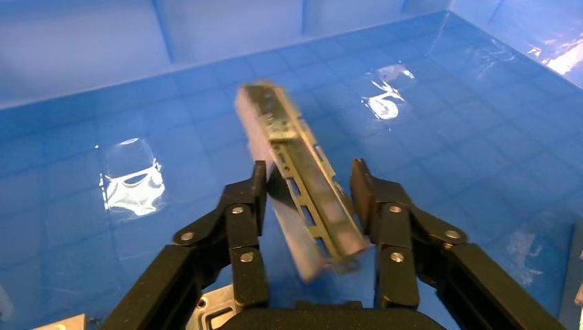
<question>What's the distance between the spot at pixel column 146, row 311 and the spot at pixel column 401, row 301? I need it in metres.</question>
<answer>0.07</answer>
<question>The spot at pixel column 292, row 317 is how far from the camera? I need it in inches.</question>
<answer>3</answer>
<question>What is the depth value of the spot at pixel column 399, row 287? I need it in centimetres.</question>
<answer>8</answer>
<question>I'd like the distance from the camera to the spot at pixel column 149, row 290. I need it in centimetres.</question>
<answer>8</answer>
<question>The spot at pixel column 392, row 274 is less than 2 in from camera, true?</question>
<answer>no</answer>
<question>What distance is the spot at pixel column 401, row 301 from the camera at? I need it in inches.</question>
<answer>3</answer>
